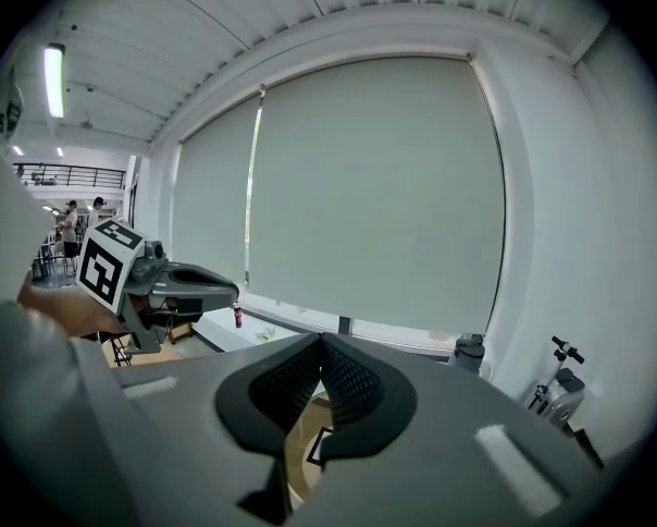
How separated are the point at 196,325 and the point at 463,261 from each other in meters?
2.345

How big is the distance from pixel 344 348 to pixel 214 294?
16.1 cm

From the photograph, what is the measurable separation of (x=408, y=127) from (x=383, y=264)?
82.4 cm

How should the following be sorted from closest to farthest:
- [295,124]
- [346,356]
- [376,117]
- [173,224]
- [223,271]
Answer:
[346,356], [376,117], [295,124], [223,271], [173,224]

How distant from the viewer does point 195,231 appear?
153.0cm

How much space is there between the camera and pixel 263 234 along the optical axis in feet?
3.828

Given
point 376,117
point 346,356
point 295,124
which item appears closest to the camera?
point 346,356

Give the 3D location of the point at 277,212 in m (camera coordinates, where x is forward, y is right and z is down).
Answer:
(1.098, -0.357, -0.356)

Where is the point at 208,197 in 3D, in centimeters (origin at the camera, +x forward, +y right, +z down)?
(138.4, -123.2, -66.9)

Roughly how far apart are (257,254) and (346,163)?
90.7 cm

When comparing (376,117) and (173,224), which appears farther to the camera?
(173,224)

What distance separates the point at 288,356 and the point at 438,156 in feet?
3.608

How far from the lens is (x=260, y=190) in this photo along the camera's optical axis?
3.707ft

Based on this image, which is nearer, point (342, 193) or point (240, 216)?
point (342, 193)

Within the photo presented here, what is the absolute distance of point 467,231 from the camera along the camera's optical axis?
72.3 cm

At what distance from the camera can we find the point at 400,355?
7.8 cm

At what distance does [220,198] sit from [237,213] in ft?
1.056

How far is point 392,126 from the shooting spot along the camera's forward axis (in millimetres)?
765

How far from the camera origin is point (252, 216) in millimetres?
1184

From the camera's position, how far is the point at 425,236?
0.806 m

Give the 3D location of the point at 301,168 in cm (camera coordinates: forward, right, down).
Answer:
(99.3, -17.7, -63.6)

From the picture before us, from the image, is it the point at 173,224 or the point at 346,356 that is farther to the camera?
the point at 173,224

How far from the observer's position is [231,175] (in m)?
1.236
